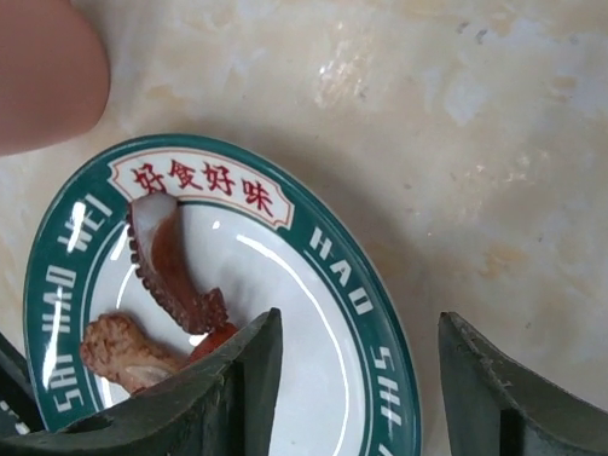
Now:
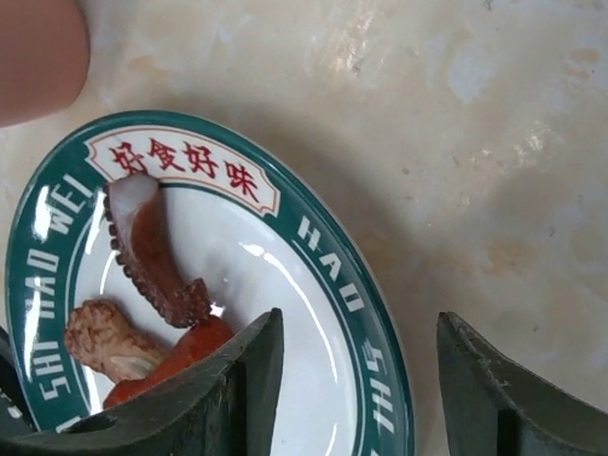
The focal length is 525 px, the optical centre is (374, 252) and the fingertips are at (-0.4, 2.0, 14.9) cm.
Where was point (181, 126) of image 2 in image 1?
[202, 147]
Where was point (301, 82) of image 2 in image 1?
[311, 108]
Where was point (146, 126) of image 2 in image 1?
[168, 148]
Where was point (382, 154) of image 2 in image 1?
[386, 171]
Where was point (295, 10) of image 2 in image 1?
[305, 44]
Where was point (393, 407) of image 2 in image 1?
[401, 401]
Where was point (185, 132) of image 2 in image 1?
[205, 153]
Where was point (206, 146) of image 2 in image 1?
[224, 166]
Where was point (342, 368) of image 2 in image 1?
[351, 368]
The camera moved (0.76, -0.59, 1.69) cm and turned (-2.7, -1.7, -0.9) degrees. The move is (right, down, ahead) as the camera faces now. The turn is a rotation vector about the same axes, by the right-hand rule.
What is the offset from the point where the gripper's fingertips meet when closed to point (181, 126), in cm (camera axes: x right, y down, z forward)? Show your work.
In image 1: (202, 147)
Lens distortion: small
Corrected for the turn = (202, 147) rotated by (2.7, 1.7, 0.9) degrees = (219, 120)
Shift in x = 219 − 181 = 38 px
Pixels from centre = 219 − 374 = -155 px
Depth = (focal length × move right − pixels from centre × move ahead) / shift = (525 × 0.76 − (-155) × 1.69) / 38 = (399 − (-261.95)) / 38 = 660.95 / 38 = 17.4 cm
Right of the camera = (x − centre x) × depth / focal length = (181 − 374) × 17.4 / 525 = -6.4 cm
Down from the camera = (y − centre y) × depth / focal length = (126 − 252) × 17.4 / 525 = -4.2 cm
From the fingertips = (right, down, depth) − fingertips = (-6.4, -4.2, 17.4) − (-0.4, 2.0, 14.9) = (-6.0, -6.2, 2.5) cm
Is that point where the fingertips would close? no
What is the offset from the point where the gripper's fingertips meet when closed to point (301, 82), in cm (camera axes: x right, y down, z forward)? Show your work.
In image 1: (311, 108)
Lens distortion: small
Corrected for the turn = (311, 108) rotated by (2.7, 1.7, 0.9) degrees = (328, 81)
Shift in x = 328 − 301 = 27 px
Pixels from centre = 328 − 374 = -46 px
Depth = (focal length × move right − pixels from centre × move ahead) / shift = (525 × 0.76 − (-46) × 1.69) / 27 = (399 − (-77.74)) / 27 = 476.74 / 27 = 17.7 cm
Right of the camera = (x − centre x) × depth / focal length = (301 − 374) × 17.7 / 525 = -2.5 cm
Down from the camera = (y − centre y) × depth / focal length = (82 − 252) × 17.7 / 525 = -5.7 cm
From the fingertips = (right, down, depth) − fingertips = (-2.5, -5.7, 17.7) − (-0.4, 2.0, 14.9) = (-2.1, -7.7, 2.8) cm
Is that point where the fingertips would close? no
